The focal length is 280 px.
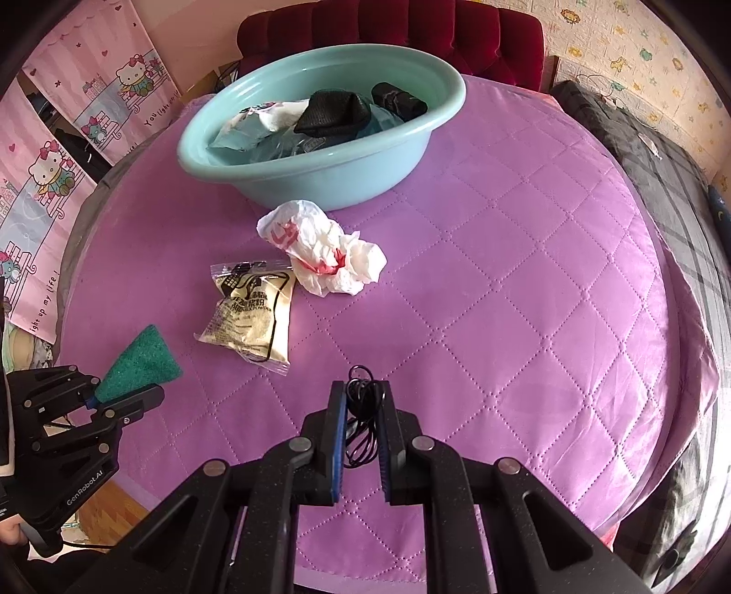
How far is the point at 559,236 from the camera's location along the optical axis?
0.197 metres

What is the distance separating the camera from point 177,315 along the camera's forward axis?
0.762 ft

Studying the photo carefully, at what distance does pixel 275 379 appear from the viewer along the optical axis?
201mm

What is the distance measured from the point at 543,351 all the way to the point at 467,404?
7.0 cm

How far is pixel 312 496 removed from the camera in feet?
0.214

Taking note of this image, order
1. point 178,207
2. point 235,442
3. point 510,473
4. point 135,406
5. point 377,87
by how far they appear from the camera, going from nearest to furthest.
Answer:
point 510,473, point 135,406, point 235,442, point 377,87, point 178,207

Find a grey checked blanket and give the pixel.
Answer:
(662, 182)

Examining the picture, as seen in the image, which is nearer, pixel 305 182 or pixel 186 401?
pixel 305 182

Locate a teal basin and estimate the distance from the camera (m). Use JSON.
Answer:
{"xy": [319, 178], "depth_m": 0.177}

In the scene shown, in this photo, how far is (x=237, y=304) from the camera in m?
0.202

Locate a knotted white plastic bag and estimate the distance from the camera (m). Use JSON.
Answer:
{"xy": [319, 255], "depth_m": 0.182}

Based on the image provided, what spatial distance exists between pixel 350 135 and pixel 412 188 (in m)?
0.076

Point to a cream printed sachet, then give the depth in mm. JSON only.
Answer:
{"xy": [251, 320], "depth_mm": 194}

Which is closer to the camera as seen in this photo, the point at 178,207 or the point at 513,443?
the point at 513,443

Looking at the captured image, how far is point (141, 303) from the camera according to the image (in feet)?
0.801

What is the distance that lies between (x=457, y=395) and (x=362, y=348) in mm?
74

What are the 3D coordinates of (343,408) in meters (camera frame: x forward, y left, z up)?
(0.101, 0.006, -0.034)

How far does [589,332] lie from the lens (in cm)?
16.6

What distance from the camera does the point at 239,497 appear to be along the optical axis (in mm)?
63

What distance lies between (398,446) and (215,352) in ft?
0.629

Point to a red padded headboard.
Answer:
(411, 27)

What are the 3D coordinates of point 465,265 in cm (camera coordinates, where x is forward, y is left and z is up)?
(20.5, -8.1, 4.0)

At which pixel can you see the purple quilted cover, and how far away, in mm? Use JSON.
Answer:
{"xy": [502, 297], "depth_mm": 190}
